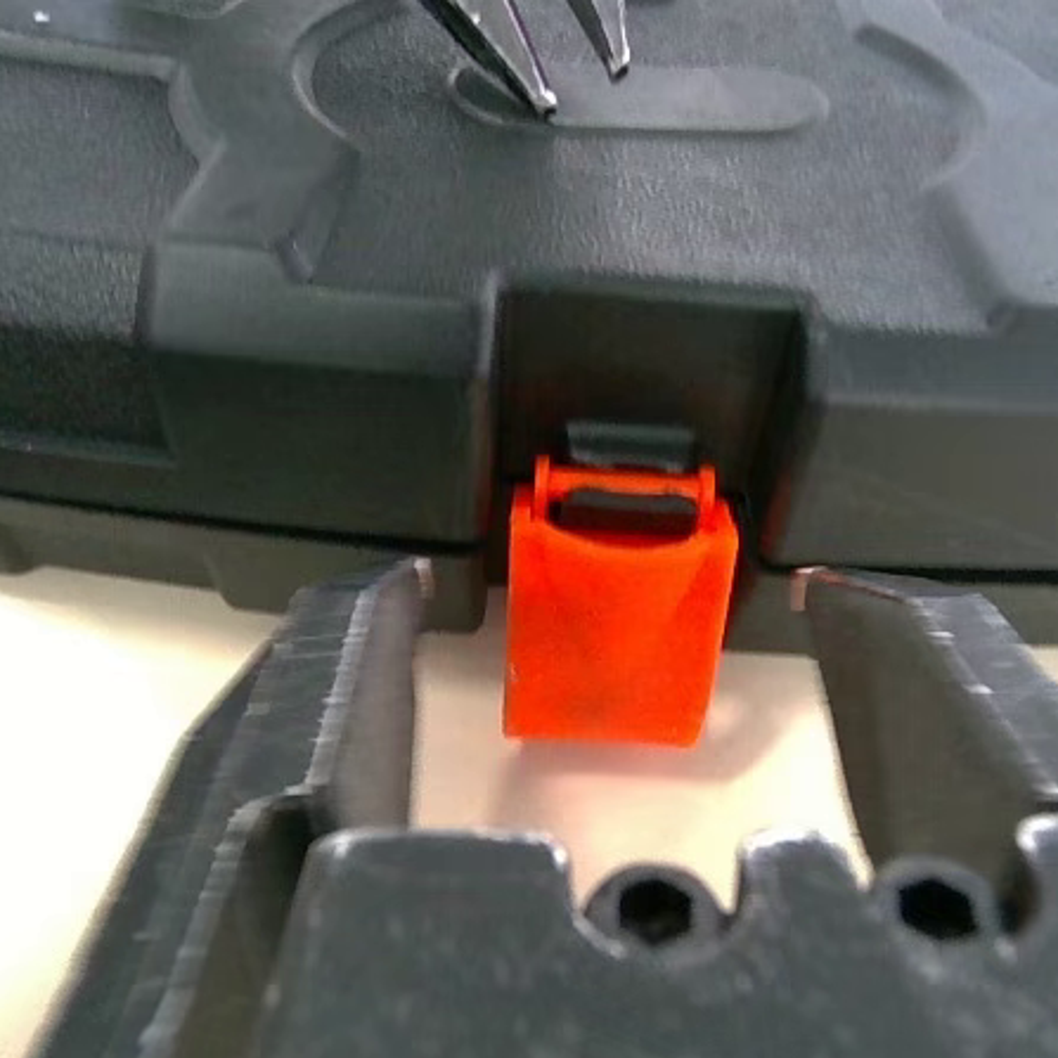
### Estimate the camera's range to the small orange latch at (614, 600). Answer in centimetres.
11.6cm

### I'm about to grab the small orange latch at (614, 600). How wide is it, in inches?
1.1in

